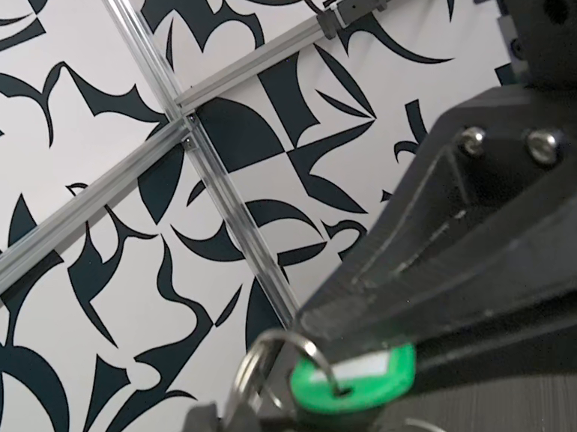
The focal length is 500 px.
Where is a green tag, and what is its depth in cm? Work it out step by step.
Pixel: (379, 373)
Endpoints: (291, 390), (414, 373)
Size in pixels = sqrt((414 - 291)^2 + (390 - 373)^2) = 124 px
Physical size ≈ 2.2 cm
Depth = focal length * physical size / size in pixels = 500 * 2.2 / 124 = 8.9 cm
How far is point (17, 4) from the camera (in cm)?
72.5
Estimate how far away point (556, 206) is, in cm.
8.7
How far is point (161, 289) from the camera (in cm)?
77.5
